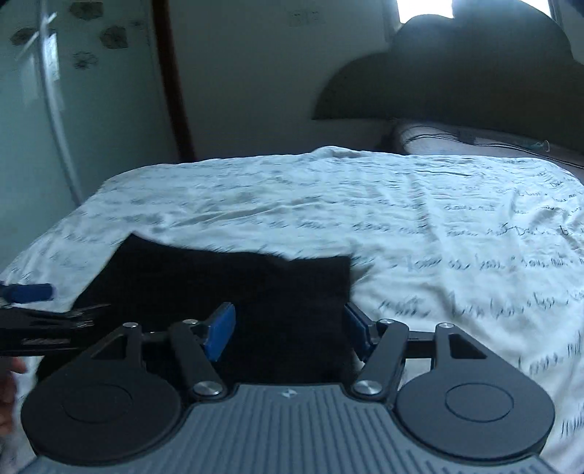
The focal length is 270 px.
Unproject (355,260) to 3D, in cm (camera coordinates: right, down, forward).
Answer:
(6.6, 1.8, 25.9)

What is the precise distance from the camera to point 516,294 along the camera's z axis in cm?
17.6

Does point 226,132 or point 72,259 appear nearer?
point 72,259

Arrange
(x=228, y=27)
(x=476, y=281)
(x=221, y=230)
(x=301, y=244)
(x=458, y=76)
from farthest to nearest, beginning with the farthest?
1. (x=228, y=27)
2. (x=458, y=76)
3. (x=221, y=230)
4. (x=301, y=244)
5. (x=476, y=281)

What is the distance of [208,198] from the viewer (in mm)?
437

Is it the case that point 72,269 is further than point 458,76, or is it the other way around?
point 458,76

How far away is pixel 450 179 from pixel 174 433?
0.485 meters

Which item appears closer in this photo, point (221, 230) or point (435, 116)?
point (221, 230)

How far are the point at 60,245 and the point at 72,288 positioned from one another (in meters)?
0.164

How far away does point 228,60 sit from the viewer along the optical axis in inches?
44.41

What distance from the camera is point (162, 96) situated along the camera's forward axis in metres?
1.208

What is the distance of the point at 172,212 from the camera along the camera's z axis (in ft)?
1.341

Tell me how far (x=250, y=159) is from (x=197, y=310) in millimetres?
465

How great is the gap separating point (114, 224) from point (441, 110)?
130.3 cm

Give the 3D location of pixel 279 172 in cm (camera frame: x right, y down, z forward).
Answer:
(-1.6, -12.8, 49.1)

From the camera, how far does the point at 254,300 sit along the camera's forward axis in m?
0.196

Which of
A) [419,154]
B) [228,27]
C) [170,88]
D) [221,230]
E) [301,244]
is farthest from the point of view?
[170,88]

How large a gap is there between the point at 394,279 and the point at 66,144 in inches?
42.34

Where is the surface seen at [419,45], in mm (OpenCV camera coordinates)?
(587, -879, 867)

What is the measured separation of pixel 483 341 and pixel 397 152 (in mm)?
891

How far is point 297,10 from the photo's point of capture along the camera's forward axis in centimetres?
92.3

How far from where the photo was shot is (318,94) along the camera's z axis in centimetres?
113.7

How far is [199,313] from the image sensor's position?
19.9 cm
